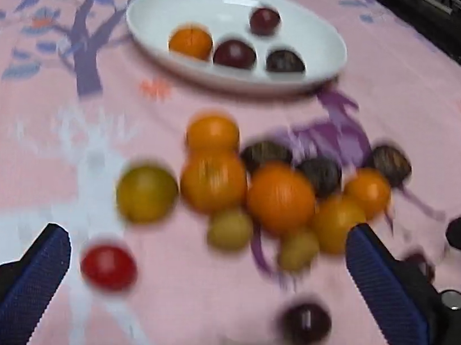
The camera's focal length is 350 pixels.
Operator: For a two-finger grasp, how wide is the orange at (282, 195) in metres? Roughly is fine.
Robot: roughly 0.05 m
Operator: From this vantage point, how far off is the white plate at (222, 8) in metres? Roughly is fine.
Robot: 0.46 m from the camera.
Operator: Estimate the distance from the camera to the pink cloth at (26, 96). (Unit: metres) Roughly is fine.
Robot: Its depth is about 0.28 m.
